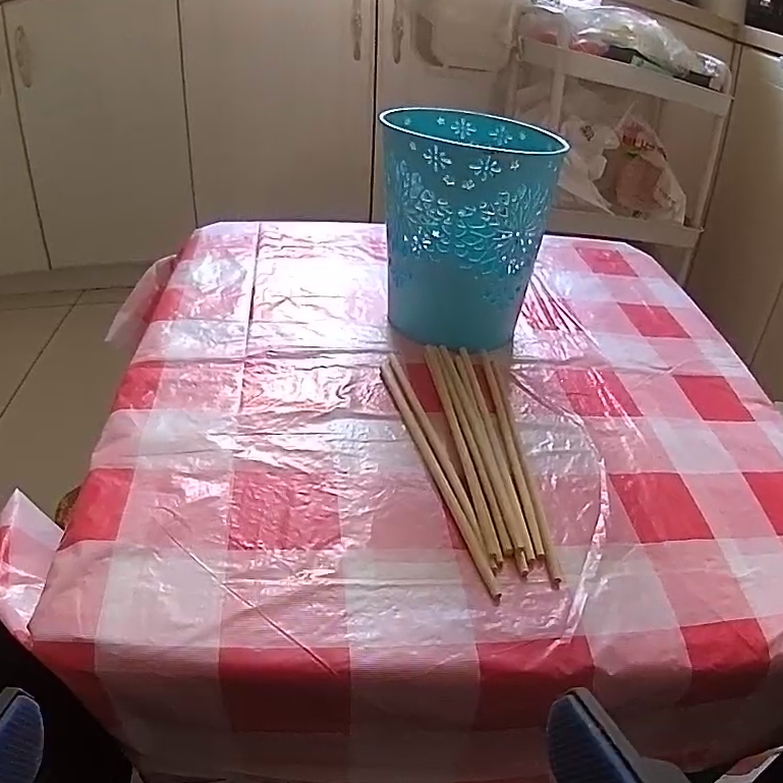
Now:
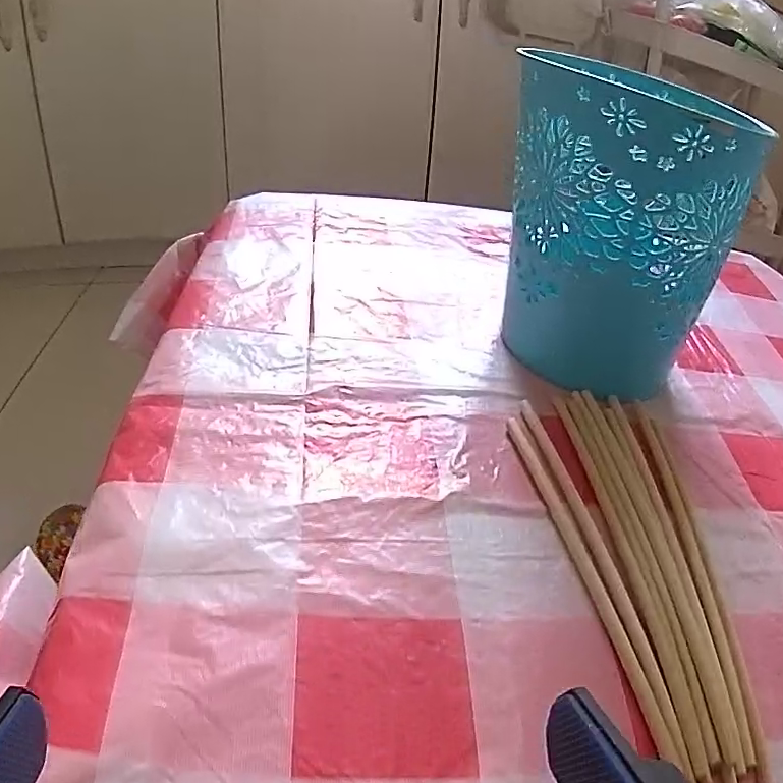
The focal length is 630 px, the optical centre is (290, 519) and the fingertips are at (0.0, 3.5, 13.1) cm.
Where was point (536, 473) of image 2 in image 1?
[395, 395]
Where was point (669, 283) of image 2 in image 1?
[486, 264]
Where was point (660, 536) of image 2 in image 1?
[481, 428]
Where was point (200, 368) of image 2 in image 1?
[174, 344]
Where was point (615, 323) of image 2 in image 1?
[455, 296]
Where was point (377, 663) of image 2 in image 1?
[281, 494]
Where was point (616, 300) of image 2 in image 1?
[452, 280]
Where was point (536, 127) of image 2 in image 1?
[390, 168]
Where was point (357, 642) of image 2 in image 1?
[270, 484]
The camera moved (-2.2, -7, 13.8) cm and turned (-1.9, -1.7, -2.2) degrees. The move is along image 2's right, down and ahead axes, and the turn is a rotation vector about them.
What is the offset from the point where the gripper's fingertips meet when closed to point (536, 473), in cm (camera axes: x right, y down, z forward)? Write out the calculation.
Match in image 1: (395, 395)
Lens distortion: too large to triangulate
Depth by eye ≈ 25.3 cm
Right of the camera ≈ 10.4 cm
Down from the camera ≈ -2.0 cm
From the fingertips = (right, down, depth) − fingertips = (10.4, -2.0, 25.3) − (0.0, 3.5, 13.1) = (10.4, -5.5, 12.2) cm
Between the fingers? no
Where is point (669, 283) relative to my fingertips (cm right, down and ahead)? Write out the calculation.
Match in image 1: (486, 264)
Lens distortion: too large to triangulate
Depth by eye ≈ 23.2 cm
Right of the camera ≈ 17.1 cm
Down from the camera ≈ -10.6 cm
From the fingertips = (right, down, depth) − fingertips = (17.1, -10.6, 23.2) − (0.0, 3.5, 13.1) = (17.1, -14.1, 10.1) cm
Between the fingers? no
